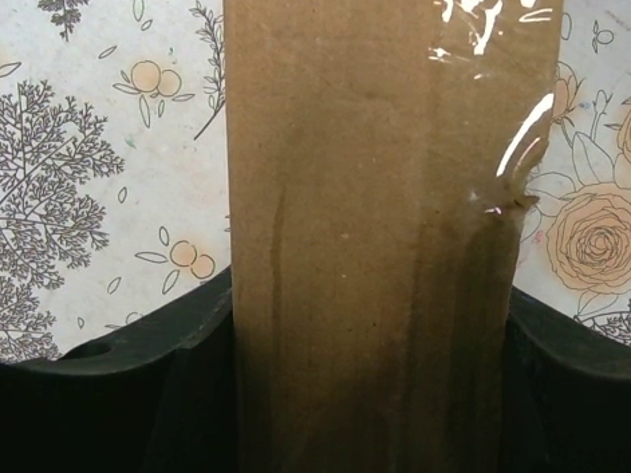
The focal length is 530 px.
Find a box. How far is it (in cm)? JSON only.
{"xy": [394, 4], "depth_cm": 7.7}
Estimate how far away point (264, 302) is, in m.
0.087
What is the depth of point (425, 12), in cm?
7.7
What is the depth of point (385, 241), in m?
0.083
